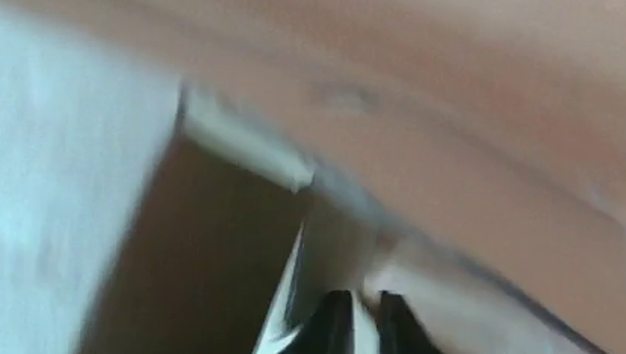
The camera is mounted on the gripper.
- What's the depth to pixel [321, 44]? Use a full sentence.
- The distance from the camera to pixel [321, 44] is 6.1 in.
- How long would a straight line from pixel [321, 44] to pixel [619, 223] be? Use a full sentence.
- As the crow flies, pixel [321, 44] to pixel [619, 223] is 3.1 in.
- Tell me if pixel [605, 203] is beyond 10 in from the camera.
- no
- Is it the case that pixel [259, 280] is closer to the camera than pixel [542, 0]?
- yes
- Estimate the distance from the camera to pixel [619, 223]. Use a full sentence.
- Pixel [619, 223] is at a depth of 5.3 in.
- Depth estimate for pixel [82, 282], please. Use a full sentence.
- From the look of it, pixel [82, 282] is 2.9 in from the camera.
- Quick one: depth of pixel [425, 251]? Use a full sentence.
- The camera is separated from pixel [425, 251] by 6.0 in.
- Estimate, in the real 3D scene, the distance from pixel [542, 0] to pixel [82, 282]. Use a full sentence.
- Pixel [542, 0] and pixel [82, 282] are 4.0 in apart.
